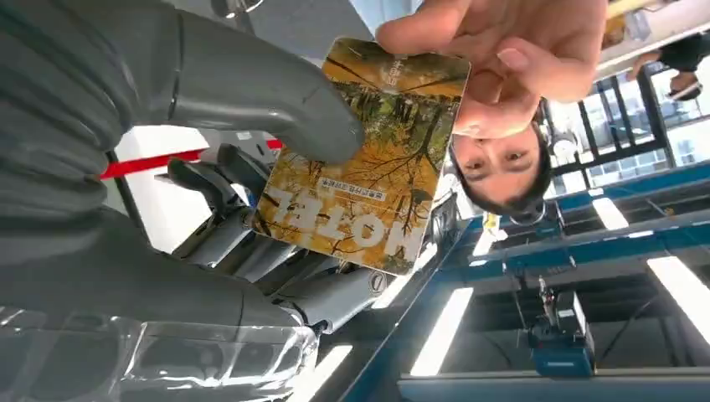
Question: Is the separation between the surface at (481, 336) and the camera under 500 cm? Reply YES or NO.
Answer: YES.

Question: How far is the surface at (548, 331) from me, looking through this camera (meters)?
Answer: 1.926

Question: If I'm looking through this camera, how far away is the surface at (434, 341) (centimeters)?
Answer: 300.4

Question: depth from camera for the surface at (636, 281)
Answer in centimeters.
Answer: 298.3

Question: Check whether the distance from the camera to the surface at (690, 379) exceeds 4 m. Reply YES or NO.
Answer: NO.

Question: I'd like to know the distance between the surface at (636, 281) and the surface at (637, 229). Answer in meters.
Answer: 0.836

